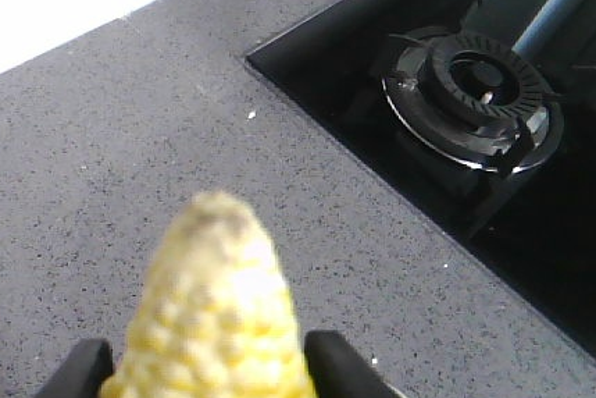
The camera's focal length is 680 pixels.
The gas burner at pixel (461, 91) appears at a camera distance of 602 millimetres.
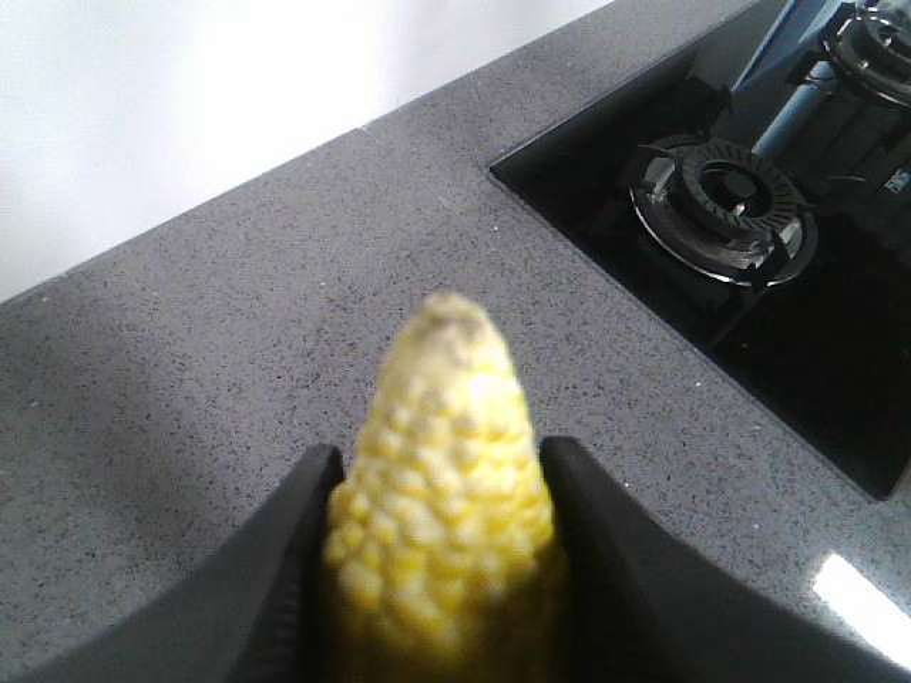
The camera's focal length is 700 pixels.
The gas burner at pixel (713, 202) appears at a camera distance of 600 millimetres.
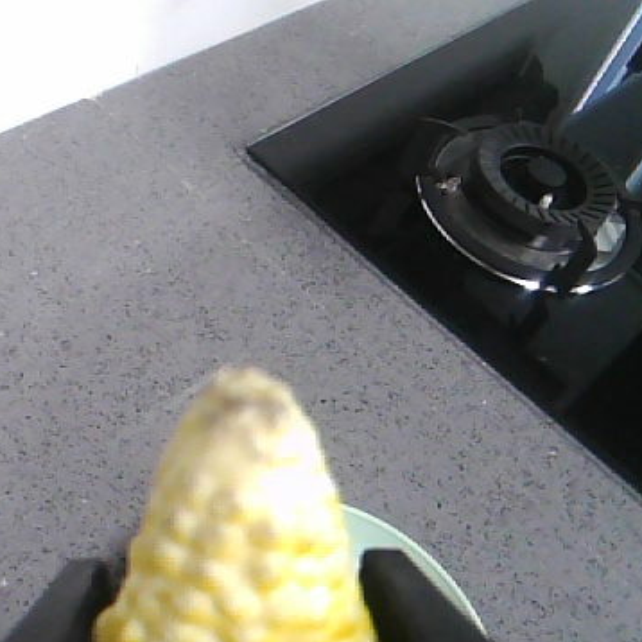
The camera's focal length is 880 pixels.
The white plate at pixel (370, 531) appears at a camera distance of 461 millimetres.
